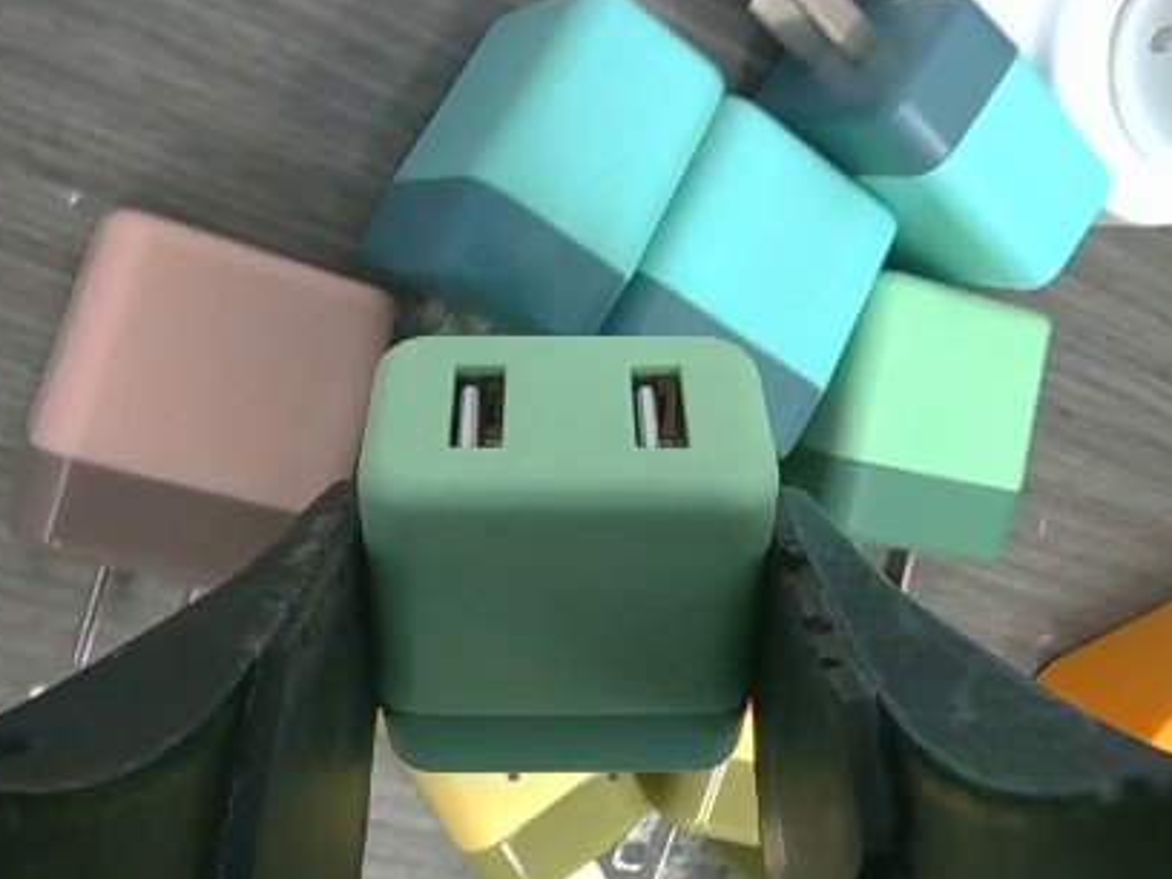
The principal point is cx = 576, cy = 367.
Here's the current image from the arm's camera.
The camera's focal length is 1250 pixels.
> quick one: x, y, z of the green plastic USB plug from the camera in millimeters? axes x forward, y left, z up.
119, 1, -9
